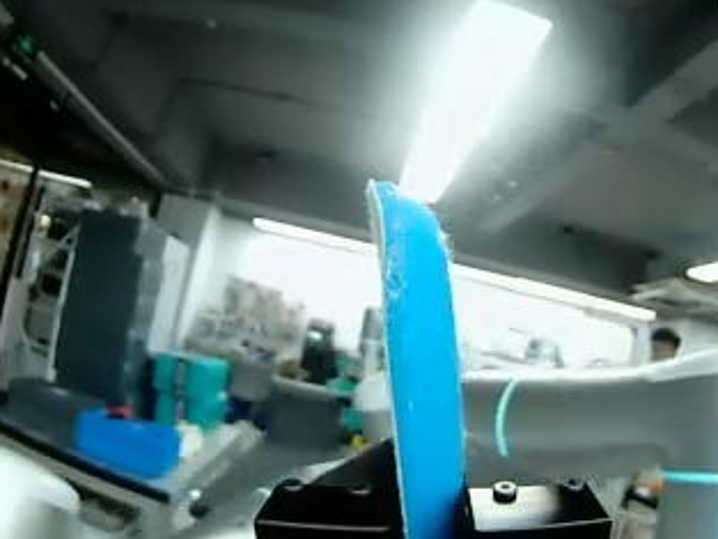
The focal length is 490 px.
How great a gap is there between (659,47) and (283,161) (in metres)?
3.601

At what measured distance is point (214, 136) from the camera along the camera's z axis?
15.108 ft

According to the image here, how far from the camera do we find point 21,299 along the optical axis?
358.9 centimetres

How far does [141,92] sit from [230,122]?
3.012 ft

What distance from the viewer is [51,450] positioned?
4.117 ft

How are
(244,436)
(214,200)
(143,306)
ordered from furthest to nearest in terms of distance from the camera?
(214,200)
(244,436)
(143,306)

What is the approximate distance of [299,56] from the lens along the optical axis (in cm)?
301.6

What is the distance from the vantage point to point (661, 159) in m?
2.762

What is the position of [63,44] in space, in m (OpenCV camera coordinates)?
(-2.208, -1.581, 2.760)

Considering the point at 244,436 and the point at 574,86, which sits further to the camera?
the point at 574,86

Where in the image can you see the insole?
(423, 464)

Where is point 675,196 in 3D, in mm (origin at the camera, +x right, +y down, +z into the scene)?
(2390, -569, 3100)

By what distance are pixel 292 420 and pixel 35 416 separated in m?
1.184

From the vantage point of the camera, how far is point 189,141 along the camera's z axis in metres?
4.400

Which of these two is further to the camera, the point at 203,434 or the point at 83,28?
the point at 83,28

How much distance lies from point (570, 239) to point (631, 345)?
4.081 ft

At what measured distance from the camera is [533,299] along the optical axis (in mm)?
4395

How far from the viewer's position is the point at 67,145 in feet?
13.554
